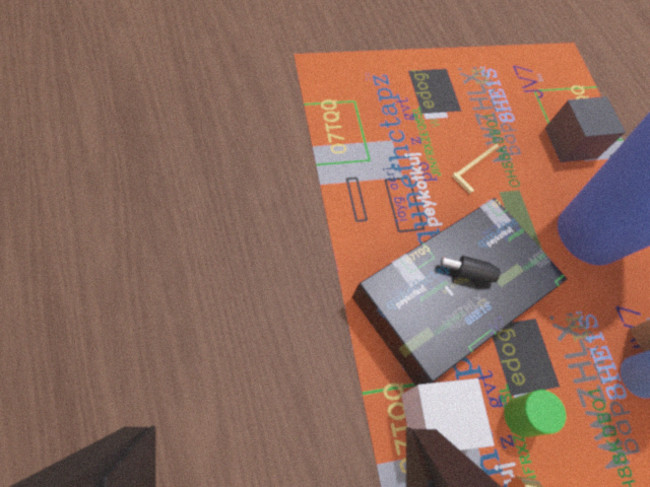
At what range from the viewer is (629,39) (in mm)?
436

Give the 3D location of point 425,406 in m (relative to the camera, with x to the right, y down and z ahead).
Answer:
(0.050, 0.081, 0.249)

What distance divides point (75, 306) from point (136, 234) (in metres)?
0.053

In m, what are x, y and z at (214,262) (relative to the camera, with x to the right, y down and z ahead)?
(-0.066, 0.011, 0.302)

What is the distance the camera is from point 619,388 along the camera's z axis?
0.300m

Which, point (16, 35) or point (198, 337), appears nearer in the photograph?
point (198, 337)

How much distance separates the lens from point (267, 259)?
307 millimetres

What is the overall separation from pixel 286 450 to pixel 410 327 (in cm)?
9.3

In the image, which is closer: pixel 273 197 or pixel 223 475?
pixel 223 475

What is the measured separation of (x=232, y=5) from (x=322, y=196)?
0.600 feet

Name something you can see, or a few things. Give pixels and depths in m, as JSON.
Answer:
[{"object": "cup", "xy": [612, 205], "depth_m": 0.284}, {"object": "box", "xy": [452, 305], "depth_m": 0.281}, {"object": "plug", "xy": [472, 269], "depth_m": 0.279}, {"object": "hex key", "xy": [469, 166], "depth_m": 0.351}, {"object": "cube", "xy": [450, 412], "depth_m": 0.250}, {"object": "cylinder", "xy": [535, 414], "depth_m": 0.260}]

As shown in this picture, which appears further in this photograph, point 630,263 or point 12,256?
point 630,263

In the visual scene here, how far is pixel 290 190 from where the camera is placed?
1.083ft

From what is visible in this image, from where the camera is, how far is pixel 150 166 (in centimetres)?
32.4

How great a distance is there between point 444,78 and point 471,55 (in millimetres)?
38

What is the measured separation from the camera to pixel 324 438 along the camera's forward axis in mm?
268

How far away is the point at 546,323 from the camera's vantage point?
312 mm

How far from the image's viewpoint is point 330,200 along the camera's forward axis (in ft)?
1.082
